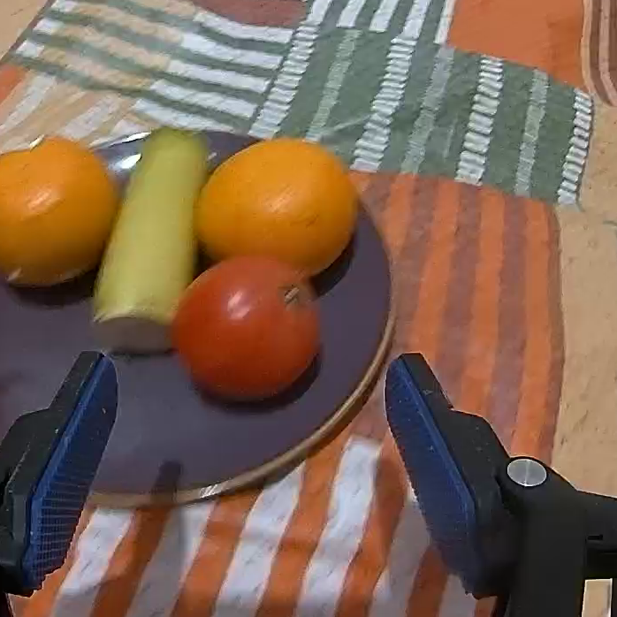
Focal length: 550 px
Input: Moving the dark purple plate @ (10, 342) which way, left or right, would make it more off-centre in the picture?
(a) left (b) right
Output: a
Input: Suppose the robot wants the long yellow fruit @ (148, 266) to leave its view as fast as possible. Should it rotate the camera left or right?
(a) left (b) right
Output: b
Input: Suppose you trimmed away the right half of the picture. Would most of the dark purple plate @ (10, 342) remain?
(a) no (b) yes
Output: b
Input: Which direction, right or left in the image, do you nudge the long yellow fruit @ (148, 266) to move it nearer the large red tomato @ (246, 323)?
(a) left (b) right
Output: b
